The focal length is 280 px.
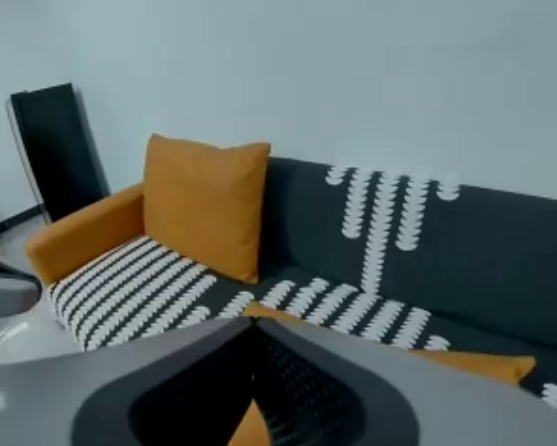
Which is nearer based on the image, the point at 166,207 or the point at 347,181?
the point at 347,181

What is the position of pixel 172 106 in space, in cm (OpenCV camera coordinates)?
(-41.3, -45.0, 100.0)

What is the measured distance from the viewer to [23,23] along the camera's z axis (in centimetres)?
139.4

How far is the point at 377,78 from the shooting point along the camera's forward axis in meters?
0.575

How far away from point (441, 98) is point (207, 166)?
599 millimetres

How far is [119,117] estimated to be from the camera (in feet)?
4.160

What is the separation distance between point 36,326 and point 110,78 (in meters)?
1.297

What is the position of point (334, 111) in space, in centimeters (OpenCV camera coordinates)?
(14.2, -27.6, 67.2)

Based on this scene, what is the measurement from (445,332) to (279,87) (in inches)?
29.17

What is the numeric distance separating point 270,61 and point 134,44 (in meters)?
0.701

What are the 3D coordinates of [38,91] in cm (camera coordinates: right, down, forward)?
(-141.5, -74.8, 124.2)

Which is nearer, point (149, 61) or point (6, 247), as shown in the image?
point (149, 61)

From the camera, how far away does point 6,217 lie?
184.0 centimetres

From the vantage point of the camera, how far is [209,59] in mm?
797

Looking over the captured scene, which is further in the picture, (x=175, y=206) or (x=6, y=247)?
(x=6, y=247)

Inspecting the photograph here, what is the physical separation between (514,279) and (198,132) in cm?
103.4

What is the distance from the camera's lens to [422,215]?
60.1 centimetres

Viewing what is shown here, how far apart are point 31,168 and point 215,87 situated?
1.417 m

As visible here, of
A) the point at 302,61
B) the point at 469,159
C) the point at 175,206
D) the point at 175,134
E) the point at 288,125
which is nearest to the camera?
the point at 469,159

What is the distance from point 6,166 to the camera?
1.725 metres

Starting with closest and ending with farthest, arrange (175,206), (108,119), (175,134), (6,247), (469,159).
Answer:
(469,159), (175,206), (175,134), (108,119), (6,247)

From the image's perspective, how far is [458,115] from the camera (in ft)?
1.705

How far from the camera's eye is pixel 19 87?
1.593 metres
